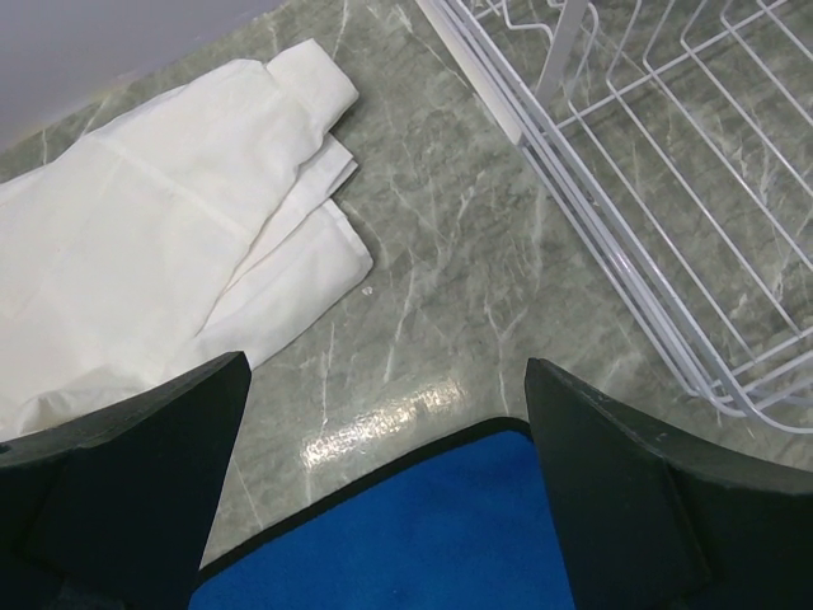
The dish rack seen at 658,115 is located 12.6 inches from the end effector's fingertips.
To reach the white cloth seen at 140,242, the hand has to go left.
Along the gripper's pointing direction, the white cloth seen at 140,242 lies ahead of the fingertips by 7.6 inches.
